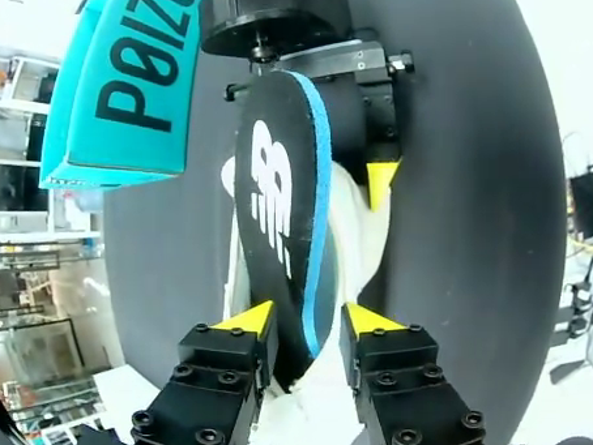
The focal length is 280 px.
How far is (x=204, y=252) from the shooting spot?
1.025 feet

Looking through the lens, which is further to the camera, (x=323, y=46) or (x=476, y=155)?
(x=476, y=155)

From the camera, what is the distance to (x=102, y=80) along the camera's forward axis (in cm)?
20.9

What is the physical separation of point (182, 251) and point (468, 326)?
0.326 meters

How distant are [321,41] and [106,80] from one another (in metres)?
0.236

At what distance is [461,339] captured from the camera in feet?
0.586

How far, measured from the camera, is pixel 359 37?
141 millimetres

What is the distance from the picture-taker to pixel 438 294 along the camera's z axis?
0.189 m

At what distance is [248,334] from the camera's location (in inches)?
3.54

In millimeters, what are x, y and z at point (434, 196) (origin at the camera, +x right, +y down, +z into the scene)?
(103, -18, 188)

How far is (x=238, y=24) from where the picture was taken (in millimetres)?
97

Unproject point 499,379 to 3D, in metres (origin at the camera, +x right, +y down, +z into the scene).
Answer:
(0.169, 0.140, 0.159)

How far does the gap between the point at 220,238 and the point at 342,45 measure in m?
0.230

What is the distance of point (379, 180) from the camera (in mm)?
168

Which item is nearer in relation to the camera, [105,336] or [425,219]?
[425,219]

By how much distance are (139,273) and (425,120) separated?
455mm

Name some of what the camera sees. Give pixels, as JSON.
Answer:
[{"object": "insole", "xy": [281, 204]}]

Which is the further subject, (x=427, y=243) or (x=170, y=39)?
(x=170, y=39)
